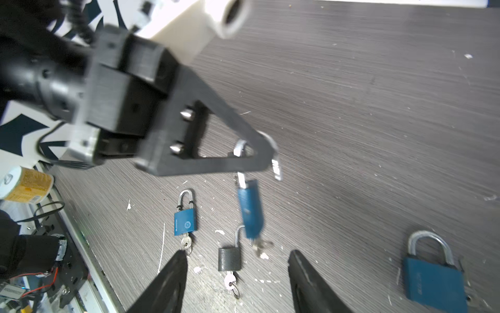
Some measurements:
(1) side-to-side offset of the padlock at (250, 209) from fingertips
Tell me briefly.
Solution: From here, 0.010 m right.
